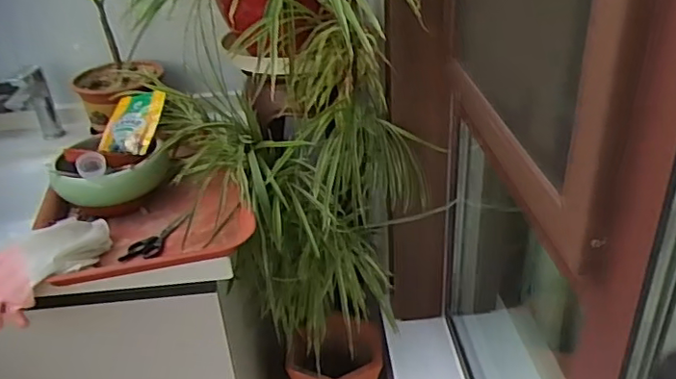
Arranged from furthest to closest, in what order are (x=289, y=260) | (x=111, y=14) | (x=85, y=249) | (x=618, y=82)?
(x=111, y=14), (x=289, y=260), (x=85, y=249), (x=618, y=82)

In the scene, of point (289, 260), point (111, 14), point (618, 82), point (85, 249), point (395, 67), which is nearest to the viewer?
point (618, 82)

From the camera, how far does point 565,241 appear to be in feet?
1.848

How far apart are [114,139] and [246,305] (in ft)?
1.394

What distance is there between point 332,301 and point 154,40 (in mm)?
654

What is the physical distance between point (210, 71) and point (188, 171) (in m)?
0.232

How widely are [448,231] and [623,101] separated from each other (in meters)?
0.738

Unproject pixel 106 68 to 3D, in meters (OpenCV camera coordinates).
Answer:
(-0.542, -0.283, 1.397)

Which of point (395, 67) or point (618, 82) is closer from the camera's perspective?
point (618, 82)

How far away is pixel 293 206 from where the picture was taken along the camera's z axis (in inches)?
43.06

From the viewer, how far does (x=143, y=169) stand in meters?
1.072

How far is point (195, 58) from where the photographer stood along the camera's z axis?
1.182m

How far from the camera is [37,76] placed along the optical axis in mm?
1505

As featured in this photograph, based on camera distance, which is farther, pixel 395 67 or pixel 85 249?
pixel 395 67

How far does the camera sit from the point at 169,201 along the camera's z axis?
110.9 centimetres

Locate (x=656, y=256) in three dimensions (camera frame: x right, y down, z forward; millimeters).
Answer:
(249, 52, 468)

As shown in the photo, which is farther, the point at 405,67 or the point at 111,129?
the point at 111,129

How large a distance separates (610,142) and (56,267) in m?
0.805

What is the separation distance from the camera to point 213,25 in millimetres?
1149

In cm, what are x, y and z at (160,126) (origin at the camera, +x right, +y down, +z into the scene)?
(-34.9, -12.4, 117.3)

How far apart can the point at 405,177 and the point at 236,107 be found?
14.33 inches

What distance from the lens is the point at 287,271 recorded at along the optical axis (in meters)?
1.178

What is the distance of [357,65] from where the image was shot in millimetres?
1069
